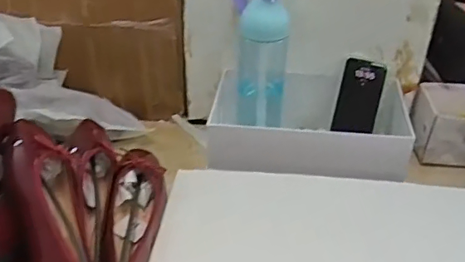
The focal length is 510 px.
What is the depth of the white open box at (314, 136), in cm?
83.6
